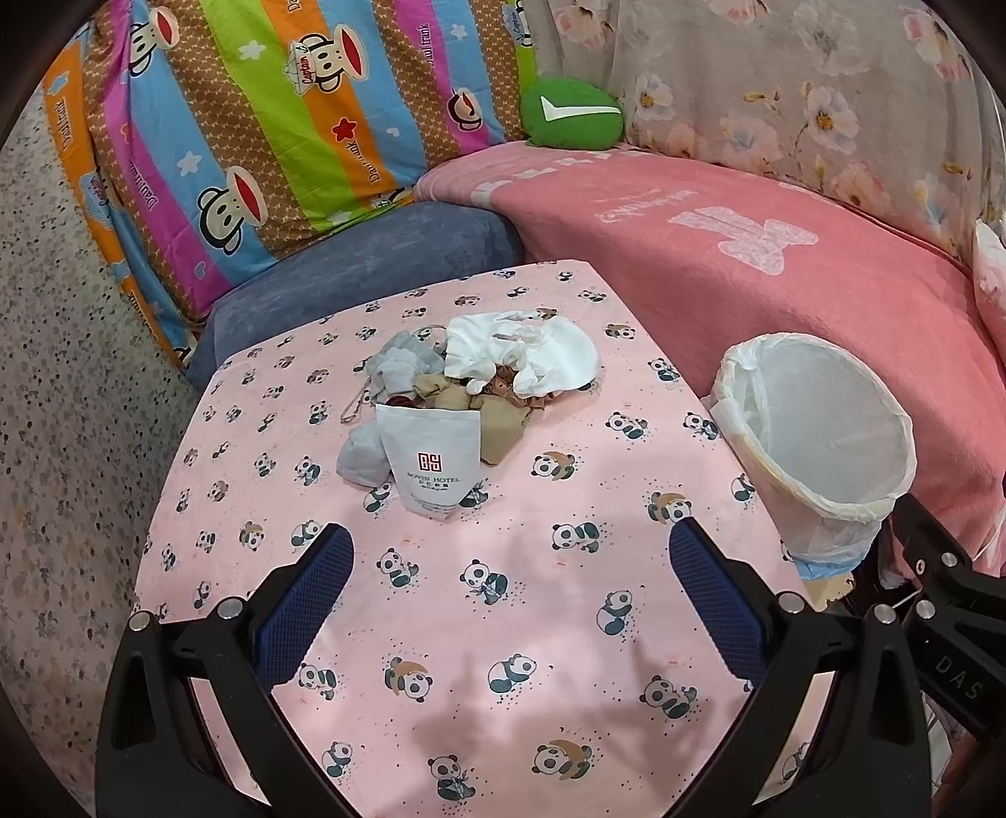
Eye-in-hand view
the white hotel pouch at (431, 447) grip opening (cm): 6.3
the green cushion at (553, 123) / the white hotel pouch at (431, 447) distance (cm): 125.7
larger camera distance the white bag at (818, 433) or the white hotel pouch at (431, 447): white bag
